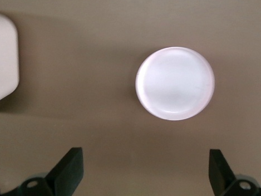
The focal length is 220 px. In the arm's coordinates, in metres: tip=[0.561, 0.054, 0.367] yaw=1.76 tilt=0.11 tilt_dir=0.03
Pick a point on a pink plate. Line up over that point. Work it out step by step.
Pink plate: pixel (174, 83)
Spot straight below the gripper: (159, 66)
Offset right in the picture ≈ 0.040 m
Offset up in the picture ≈ -0.043 m
Picture right, in the arm's axes = (cos(yaw), sin(yaw)) = (cos(1.76), sin(1.76)) = (-0.188, 0.982)
Picture up, in the arm's axes = (-sin(yaw), cos(yaw)) = (-0.982, -0.188)
Move = offset right × picture right + offset up × picture up = 0.040 × (-0.188, 0.982) + (-0.043) × (-0.982, -0.188) = (0.035, 0.047) m
New position = tip + move = (0.561, 0.054) + (0.035, 0.047) = (0.596, 0.101) m
Length of the move = √(0.035² + 0.047²) = 0.059 m
Lined up before moving (within 0.02 m)? 0.059 ≥ 0.02, so no
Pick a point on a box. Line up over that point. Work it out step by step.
Box: pixel (0, 63)
Spot straight below the gripper: (159, 66)
Offset right in the picture ≈ -0.322 m
Offset up in the picture ≈ 0.025 m
Picture right, in the arm's axes = (cos(yaw), sin(yaw)) = (cos(1.76), sin(1.76)) = (-0.188, 0.982)
Picture up, in the arm's axes = (-sin(yaw), cos(yaw)) = (-0.982, -0.188)
Move = offset right × picture right + offset up × picture up = -0.322 × (-0.188, 0.982) + 0.025 × (-0.982, -0.188) = (0.036, -0.321) m
New position = tip + move = (0.561, 0.054) + (0.036, -0.321) = (0.597, -0.267) m
Length of the move = √(0.036² + (-0.321)²) = 0.323 m
Lined up before moving (within 0.02 m)? 0.323 ≥ 0.02, so no
